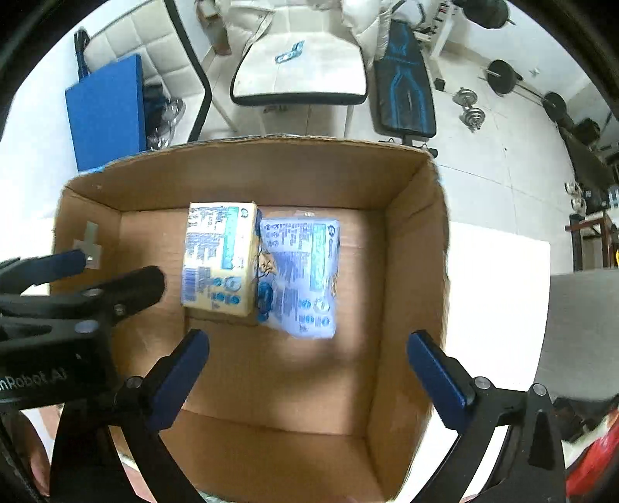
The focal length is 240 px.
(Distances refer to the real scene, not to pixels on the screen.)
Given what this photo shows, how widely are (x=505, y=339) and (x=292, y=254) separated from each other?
0.933 feet

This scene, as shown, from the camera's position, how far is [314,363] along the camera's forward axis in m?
0.213

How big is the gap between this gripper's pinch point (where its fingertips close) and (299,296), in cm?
4.9

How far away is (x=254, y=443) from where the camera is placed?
0.182m

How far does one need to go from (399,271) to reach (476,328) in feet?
0.480

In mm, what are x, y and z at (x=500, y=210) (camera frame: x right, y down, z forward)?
(969, -273, 906)

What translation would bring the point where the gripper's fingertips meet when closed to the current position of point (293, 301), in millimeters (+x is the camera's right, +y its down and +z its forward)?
(-13, -9, 48)

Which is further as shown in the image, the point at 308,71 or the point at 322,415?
the point at 308,71

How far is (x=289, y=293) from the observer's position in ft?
0.585

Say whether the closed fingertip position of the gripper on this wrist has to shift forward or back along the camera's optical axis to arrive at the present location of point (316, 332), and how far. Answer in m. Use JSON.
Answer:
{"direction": "forward", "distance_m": 0.045}

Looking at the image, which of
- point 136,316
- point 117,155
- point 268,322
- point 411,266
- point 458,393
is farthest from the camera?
point 117,155

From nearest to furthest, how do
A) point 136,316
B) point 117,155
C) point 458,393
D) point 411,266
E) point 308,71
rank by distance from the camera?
point 458,393
point 411,266
point 136,316
point 117,155
point 308,71

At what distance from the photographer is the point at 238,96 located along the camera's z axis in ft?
1.831

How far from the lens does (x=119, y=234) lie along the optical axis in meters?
0.224

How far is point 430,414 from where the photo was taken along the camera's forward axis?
10.2 centimetres

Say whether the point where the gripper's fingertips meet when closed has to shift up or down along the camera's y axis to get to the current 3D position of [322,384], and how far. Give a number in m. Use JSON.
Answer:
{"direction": "down", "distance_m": 0.080}

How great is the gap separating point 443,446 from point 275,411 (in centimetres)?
23.3

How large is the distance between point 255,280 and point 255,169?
86 millimetres

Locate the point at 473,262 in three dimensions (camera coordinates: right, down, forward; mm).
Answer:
(185, -2, 224)

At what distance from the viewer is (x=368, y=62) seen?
2.181 ft

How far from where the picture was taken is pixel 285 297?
0.591 ft

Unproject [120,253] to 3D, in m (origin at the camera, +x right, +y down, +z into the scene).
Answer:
(-0.230, -0.013, 0.225)

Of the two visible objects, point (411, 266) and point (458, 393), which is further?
point (411, 266)

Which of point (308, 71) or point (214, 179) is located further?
point (308, 71)

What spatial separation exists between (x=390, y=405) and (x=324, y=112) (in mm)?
1157

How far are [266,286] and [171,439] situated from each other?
0.185m

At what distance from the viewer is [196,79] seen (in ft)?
1.645
